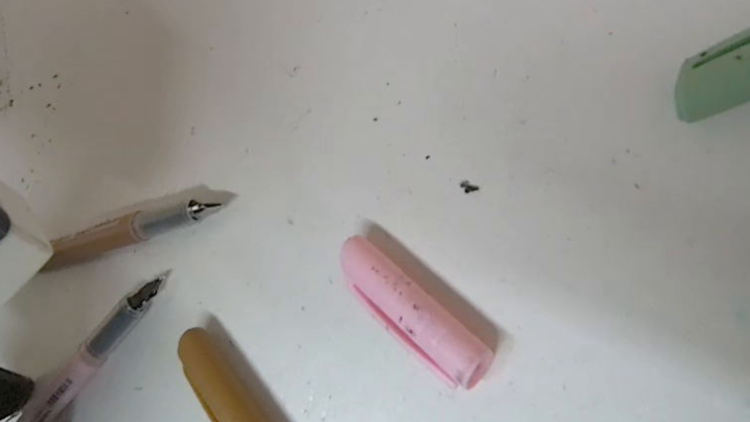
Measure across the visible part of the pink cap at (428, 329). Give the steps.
Real size: about 5.8 cm
Edge pixels: (341, 253), (482, 377)
Size in the image = sqrt((482 - 341)^2 + (377 - 253)^2) = 188 px
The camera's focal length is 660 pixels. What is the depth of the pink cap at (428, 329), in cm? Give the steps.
Distance = focal length * real size / size in the image = 660 * 5.8 / 188 = 20.4 cm
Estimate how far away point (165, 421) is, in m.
0.253
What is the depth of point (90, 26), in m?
0.326
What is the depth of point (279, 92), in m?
0.260
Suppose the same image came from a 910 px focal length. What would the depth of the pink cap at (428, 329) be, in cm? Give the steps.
Distance = focal length * real size / size in the image = 910 * 5.8 / 188 = 28.1 cm
